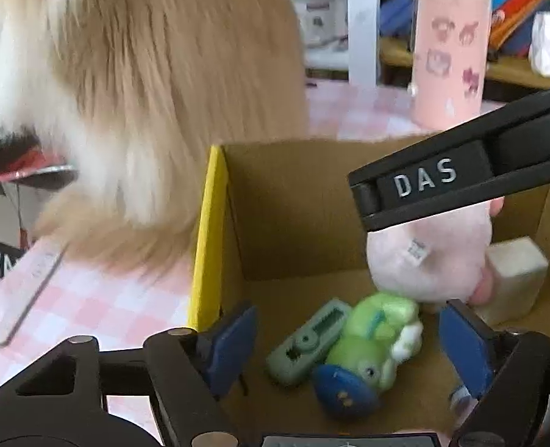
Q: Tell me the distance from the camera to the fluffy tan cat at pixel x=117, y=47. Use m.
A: 0.293 metres.
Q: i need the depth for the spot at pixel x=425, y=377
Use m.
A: 0.255 metres.
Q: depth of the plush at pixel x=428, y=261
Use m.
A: 0.216 metres.
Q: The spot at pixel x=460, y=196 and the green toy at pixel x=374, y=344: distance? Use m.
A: 0.154 metres.
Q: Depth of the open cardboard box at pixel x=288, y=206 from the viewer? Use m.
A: 0.292 metres.
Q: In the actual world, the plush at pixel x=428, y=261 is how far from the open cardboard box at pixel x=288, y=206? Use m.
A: 0.106 metres.
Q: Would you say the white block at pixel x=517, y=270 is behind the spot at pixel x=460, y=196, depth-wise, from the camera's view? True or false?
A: True.
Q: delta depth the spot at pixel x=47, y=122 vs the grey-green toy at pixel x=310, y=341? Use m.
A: 0.052 metres.
